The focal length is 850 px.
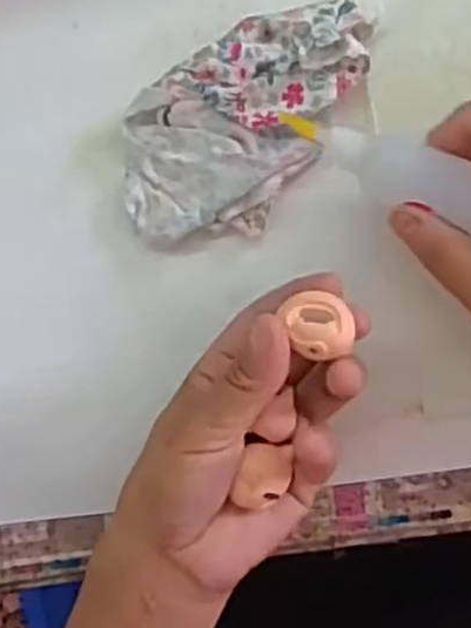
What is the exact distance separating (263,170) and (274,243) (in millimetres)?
35

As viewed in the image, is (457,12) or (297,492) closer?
(297,492)

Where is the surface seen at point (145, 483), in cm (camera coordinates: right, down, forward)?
(-3.6, 6.8, 34.2)

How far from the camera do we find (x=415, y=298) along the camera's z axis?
393mm

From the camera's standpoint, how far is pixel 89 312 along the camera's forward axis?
0.411m

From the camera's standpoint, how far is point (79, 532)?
41.0 cm

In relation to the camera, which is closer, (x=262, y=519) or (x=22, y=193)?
(x=262, y=519)

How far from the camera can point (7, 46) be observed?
432mm

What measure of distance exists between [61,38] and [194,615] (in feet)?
0.917

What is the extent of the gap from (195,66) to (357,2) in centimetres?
8.1

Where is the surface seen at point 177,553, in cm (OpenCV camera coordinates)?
(-2.3, 9.7, 34.3)

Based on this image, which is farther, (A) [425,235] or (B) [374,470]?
(B) [374,470]

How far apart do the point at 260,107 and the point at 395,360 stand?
0.133 m

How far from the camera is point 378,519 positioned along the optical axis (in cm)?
40.0

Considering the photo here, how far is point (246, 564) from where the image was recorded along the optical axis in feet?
1.153

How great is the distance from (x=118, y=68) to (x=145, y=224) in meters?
0.079

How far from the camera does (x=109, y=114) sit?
16.46 inches

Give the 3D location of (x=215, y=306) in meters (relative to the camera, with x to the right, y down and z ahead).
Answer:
(-0.009, -0.003, 0.412)

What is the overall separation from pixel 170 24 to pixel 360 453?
0.224 metres

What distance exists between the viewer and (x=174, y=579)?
0.346 meters

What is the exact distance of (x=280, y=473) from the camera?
1.131 ft
